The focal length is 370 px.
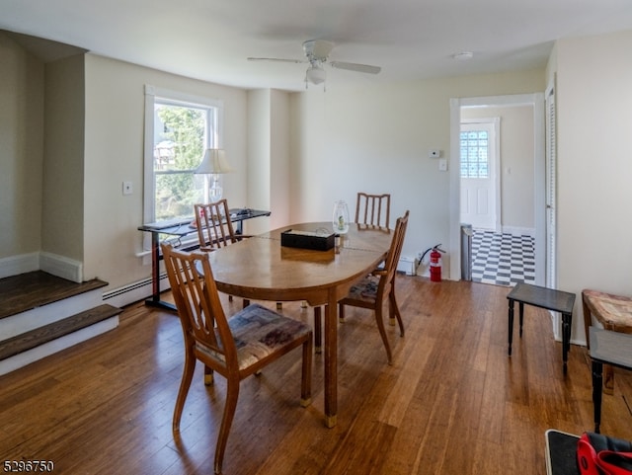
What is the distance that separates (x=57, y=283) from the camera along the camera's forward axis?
3189 millimetres

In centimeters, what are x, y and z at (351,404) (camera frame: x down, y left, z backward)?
(95, -20, -210)

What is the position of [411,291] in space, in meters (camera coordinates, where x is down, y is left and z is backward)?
(0.59, -1.03, -3.98)

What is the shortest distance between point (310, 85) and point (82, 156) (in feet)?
9.06

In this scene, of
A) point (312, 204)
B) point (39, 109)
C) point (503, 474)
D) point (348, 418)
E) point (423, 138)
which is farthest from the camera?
point (312, 204)

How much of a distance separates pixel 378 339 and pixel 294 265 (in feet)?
3.78

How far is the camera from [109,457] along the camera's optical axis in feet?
5.61

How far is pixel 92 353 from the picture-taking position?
2.70m

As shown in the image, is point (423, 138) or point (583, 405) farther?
point (423, 138)

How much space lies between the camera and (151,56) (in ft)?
10.6

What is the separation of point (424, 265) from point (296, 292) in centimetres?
308

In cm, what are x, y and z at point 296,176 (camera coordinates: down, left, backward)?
(-87, 27, -522)

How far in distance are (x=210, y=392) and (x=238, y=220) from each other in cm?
220

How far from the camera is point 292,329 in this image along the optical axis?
80.0 inches

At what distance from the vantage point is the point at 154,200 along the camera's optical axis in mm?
3842

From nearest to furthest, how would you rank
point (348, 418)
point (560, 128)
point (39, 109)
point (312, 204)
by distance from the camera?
1. point (348, 418)
2. point (560, 128)
3. point (39, 109)
4. point (312, 204)

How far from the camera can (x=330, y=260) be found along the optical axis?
2.27 m

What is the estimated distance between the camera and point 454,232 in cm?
430

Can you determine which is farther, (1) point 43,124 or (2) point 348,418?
(1) point 43,124

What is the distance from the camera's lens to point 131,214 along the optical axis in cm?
363

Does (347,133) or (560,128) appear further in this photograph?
(347,133)

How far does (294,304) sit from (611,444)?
2.65 meters

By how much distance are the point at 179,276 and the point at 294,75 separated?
298 centimetres
